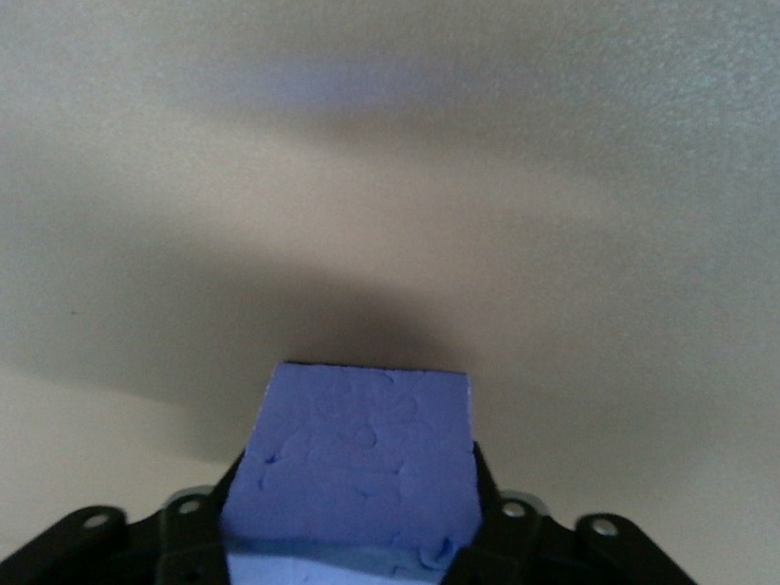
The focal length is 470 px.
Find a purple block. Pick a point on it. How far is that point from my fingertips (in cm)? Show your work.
Where the fingertips would meet: pixel (364, 476), depth: about 16.4 cm
Purple block: pixel (358, 457), depth: about 12.2 cm
Forward = object depth - fingertip depth = 12.2 - 16.4 = -4.2 cm
Right of the fingertips: about 0.1 cm
Down from the fingertips: about -2.1 cm
Distance = sqrt(forward^2 + right^2 + down^2) = sqrt((-4.2)^2 + 0.1^2 + (-2.1)^2) = 4.7 cm
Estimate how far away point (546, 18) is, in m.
0.096
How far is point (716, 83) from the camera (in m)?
0.100
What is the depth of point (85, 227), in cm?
12.9
